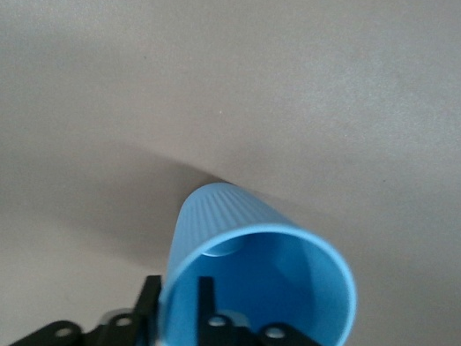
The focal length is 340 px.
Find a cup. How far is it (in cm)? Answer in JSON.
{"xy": [274, 272], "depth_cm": 20.2}
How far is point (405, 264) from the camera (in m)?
0.25
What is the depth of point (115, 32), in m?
0.20
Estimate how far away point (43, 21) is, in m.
0.20
